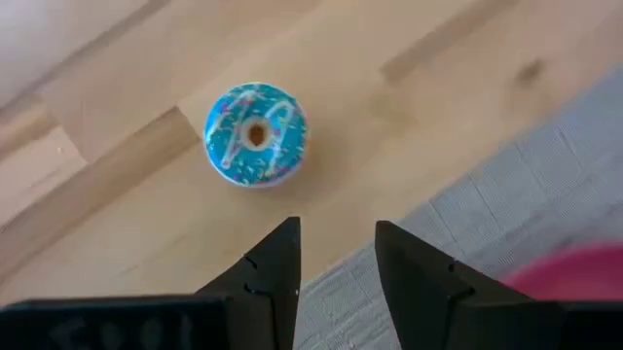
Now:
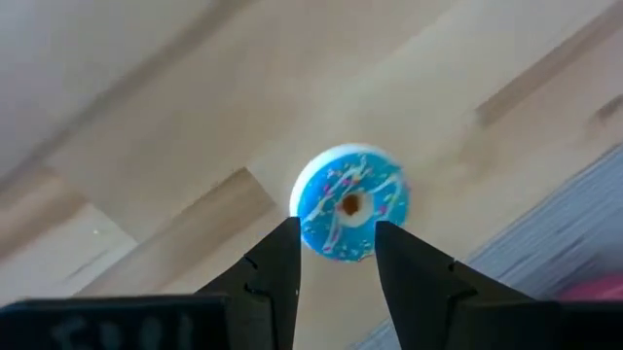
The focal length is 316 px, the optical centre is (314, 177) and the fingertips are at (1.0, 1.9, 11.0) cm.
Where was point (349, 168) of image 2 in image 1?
[244, 90]
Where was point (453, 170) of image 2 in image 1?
[369, 121]
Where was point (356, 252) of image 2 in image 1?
[252, 170]
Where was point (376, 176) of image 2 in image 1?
[267, 99]
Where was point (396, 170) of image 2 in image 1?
[291, 96]
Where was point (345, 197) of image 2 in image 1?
[248, 125]
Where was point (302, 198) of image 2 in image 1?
[211, 121]
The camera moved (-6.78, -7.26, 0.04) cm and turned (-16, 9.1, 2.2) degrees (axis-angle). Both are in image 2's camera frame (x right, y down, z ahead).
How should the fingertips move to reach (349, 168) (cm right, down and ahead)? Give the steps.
Same point in image 1: (244, 90)
Lens distortion: small
With the camera's turn undone = (244, 90) rotated by (16, -9.1, -2.2) degrees = (169, -20)
Parallax in y = -20 - 168 = -188 px
Pixels from centre = -20 - 177 = -197 px
Depth = (focal length * move down - pixels from centre * move ahead) / parallax = (316 * (-7.26) - (-197) * 0.04) / (-188) = (-2294.16 - (-7.88)) / (-188) = -2286.28 / (-188) = 12.2 cm
Right of the camera = (x - centre x) * depth / focal length = (349 - 314) * 12.2 / 316 = 1.4 cm
Down from the camera = (y - centre y) * depth / focal length = (168 - 177) * 12.2 / 316 = -0.3 cm
Offset = (right, down, depth) - fingertips = (1.4, -0.3, 12.2) - (1.0, 1.9, 11.0) = (0.4, -2.2, 1.2) cm
Between the fingers? no
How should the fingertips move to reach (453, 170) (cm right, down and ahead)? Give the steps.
Same point in image 1: (369, 121)
Lens distortion: small
With the camera's turn undone = (369, 121) rotated by (16, -9.1, -2.2) degrees = (317, 23)
Parallax in y = 23 - 170 = -147 px
Pixels from centre = 23 - 177 = -154 px
Depth = (focal length * move down - pixels from centre * move ahead) / parallax = (316 * (-7.26) - (-154) * 0.04) / (-147) = (-2294.16 - (-6.16)) / (-147) = -2288 / (-147) = 15.6 cm
Right of the camera = (x - centre x) * depth / focal length = (453 - 314) * 15.6 / 316 = 6.9 cm
Down from the camera = (y - centre y) * depth / focal length = (170 - 177) * 15.6 / 316 = -0.3 cm
Offset = (right, down, depth) - fingertips = (6.9, -0.3, 15.6) - (1.0, 1.9, 11.0) = (5.9, -2.2, 4.6) cm
Between the fingers? no
